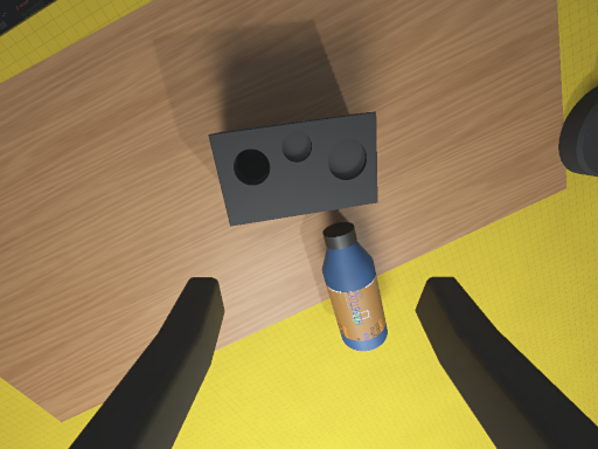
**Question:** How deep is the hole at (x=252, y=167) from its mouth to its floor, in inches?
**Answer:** 1.0 in

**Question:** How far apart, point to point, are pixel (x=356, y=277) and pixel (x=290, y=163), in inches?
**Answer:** 4.7 in

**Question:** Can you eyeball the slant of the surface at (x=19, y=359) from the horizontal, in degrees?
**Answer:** 0°

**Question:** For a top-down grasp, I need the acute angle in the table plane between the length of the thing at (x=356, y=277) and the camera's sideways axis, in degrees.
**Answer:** 74°

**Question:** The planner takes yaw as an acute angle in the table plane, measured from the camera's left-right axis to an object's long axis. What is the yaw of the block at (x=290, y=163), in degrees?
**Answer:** 7°

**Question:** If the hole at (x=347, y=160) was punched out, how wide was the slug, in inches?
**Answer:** 1.1 in

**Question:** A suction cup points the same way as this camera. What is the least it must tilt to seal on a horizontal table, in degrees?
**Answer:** 22°

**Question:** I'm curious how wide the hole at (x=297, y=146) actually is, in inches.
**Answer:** 0.8 in

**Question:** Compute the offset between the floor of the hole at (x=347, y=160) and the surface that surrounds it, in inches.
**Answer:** 0.2 in

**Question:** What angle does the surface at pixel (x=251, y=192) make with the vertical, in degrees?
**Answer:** 90°

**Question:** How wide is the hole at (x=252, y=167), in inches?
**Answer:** 1.0 in

